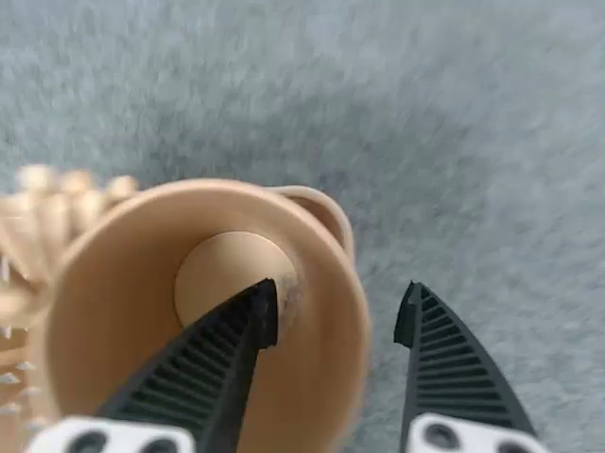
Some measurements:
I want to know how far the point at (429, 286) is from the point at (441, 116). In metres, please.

approx 0.118 metres

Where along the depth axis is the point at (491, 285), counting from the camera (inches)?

It's about 11.7 inches away.

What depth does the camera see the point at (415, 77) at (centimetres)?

About 29.7 centimetres.

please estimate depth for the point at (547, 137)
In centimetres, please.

Looks like 31.0 centimetres.

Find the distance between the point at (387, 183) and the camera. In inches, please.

Somewhere near 11.4 inches.

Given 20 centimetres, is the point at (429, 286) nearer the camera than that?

no

